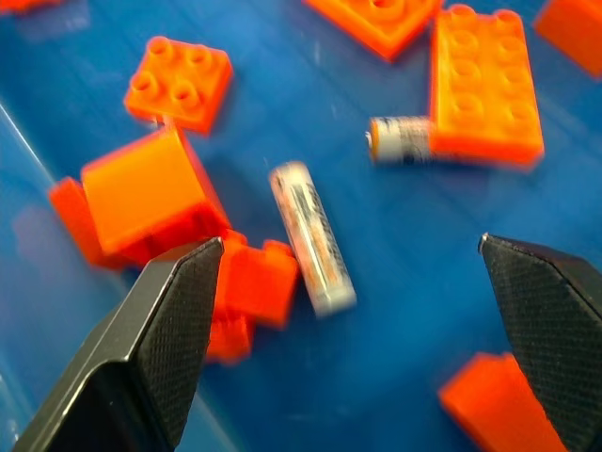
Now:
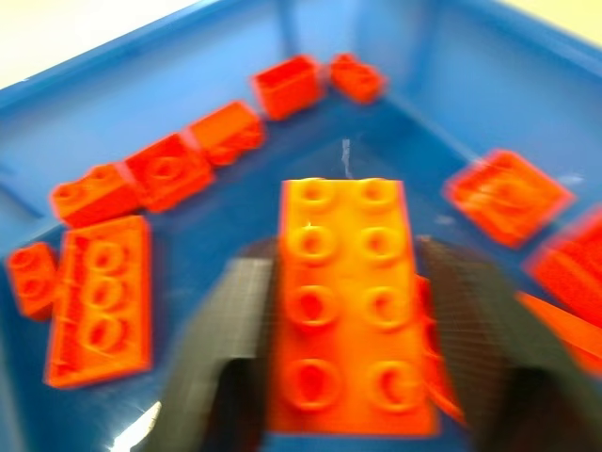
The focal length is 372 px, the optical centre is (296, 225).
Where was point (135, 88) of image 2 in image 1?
out of view
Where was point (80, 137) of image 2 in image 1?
out of view
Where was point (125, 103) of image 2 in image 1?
out of view
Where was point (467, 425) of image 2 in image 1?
on the gripper
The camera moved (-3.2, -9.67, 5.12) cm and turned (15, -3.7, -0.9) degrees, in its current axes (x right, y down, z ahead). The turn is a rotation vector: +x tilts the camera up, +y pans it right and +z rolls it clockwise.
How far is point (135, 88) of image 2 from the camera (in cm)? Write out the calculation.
Match in image 1: out of view, so can't triangulate
Depth ≈ 18.3 cm
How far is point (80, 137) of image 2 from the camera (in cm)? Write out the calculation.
Match in image 1: out of view, so can't triangulate
Depth ≈ 17.7 cm
